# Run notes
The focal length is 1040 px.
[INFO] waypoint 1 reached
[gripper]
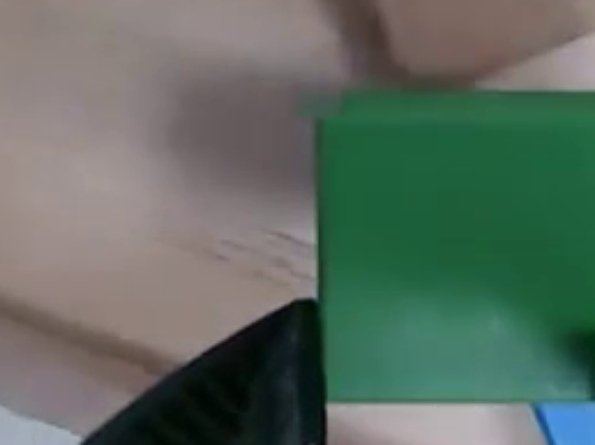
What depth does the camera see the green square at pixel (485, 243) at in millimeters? About 113 millimetres from the camera.
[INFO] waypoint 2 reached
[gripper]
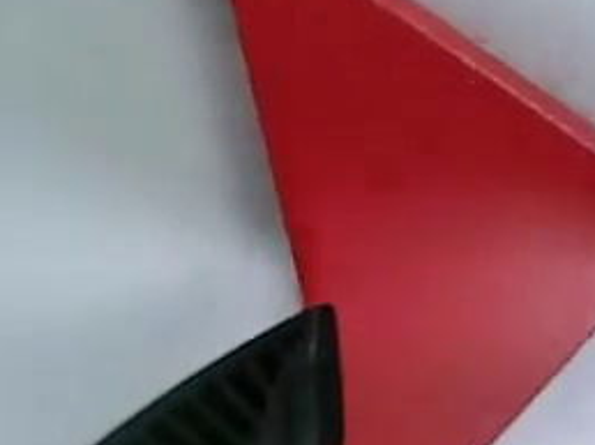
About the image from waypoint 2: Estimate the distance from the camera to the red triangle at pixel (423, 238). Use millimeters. Around 126 millimetres.
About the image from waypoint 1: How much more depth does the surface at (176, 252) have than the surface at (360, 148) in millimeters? I'd say 33 millimetres.
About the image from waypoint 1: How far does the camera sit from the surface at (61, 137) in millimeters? The surface at (61, 137) sits about 138 millimetres away.
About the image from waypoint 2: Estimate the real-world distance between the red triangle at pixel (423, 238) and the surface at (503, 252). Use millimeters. Around 10 millimetres.
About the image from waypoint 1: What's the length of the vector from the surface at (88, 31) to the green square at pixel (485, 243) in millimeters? Straight line: 57 millimetres.
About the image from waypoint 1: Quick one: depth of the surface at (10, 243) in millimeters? Somewhere near 144 millimetres.
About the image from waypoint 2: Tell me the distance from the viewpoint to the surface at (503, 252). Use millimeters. Looks like 125 millimetres.
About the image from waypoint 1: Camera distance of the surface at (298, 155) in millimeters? It's 136 millimetres away.
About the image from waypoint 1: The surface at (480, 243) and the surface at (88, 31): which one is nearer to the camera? The surface at (480, 243), I think.
